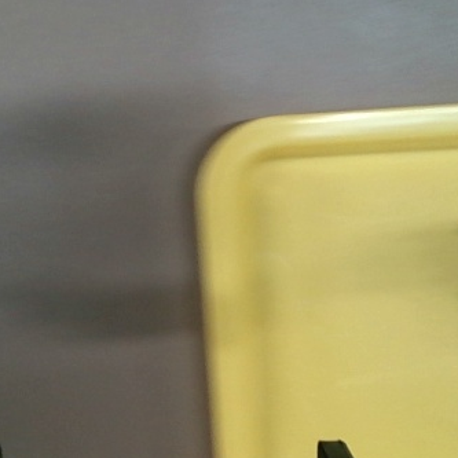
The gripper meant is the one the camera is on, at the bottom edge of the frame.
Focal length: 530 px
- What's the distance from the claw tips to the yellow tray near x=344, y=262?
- 16.7 cm
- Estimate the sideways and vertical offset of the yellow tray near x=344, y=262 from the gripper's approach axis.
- 9.3 cm right; 4.3 cm up
